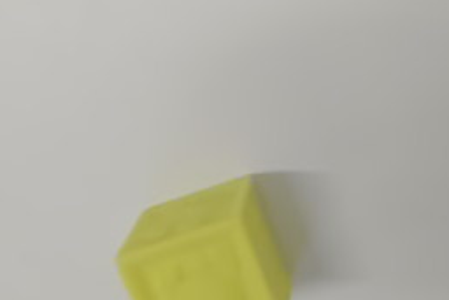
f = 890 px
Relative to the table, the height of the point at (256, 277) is 2.0 in.
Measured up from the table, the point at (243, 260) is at 2.0 in.
